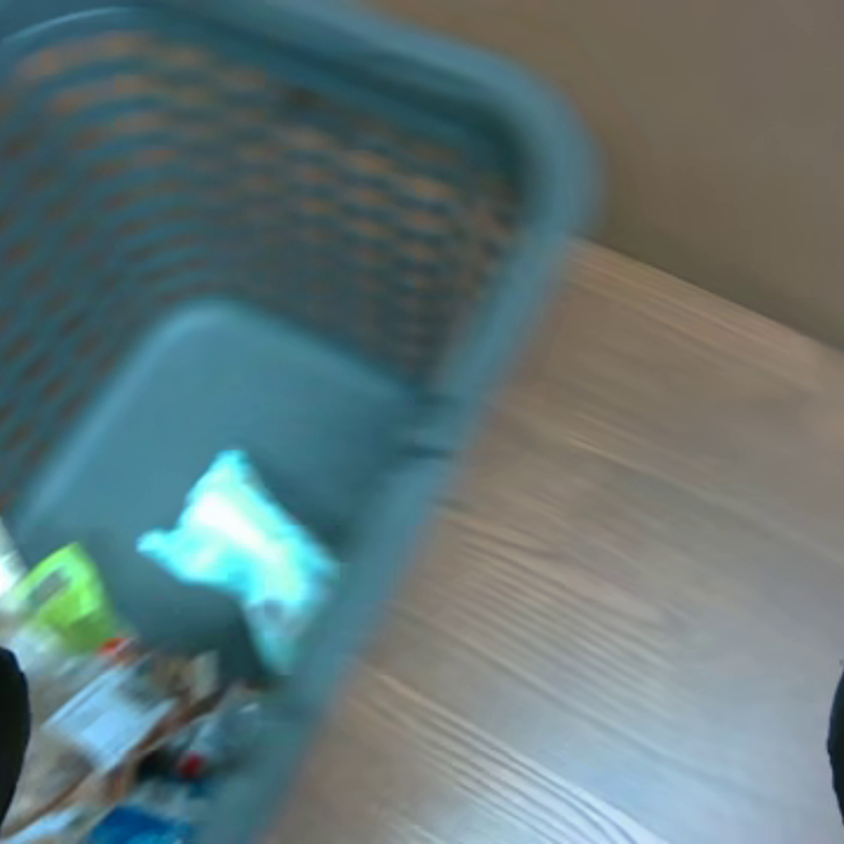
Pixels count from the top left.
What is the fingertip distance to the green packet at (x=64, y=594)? Around 40.6 centimetres.
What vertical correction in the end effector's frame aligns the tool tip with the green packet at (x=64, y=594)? 21.0 centimetres down.
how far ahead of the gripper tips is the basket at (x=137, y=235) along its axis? Around 41.1 centimetres.
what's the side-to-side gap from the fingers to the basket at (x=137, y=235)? 17.8 centimetres left.
